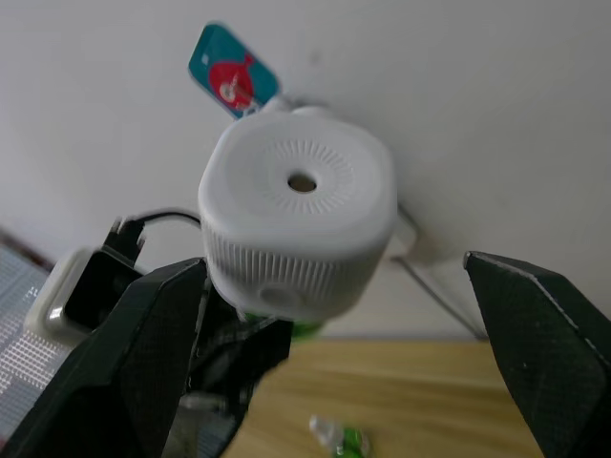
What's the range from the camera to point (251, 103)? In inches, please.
15.1 in, roughly.

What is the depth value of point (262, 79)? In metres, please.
0.362 m or so.

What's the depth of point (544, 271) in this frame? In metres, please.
I'd say 0.079 m.

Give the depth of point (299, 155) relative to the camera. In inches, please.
Roughly 4.4 in from the viewpoint.

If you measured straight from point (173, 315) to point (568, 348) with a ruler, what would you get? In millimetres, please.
That's roughly 76 mm.

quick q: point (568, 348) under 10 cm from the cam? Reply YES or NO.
YES

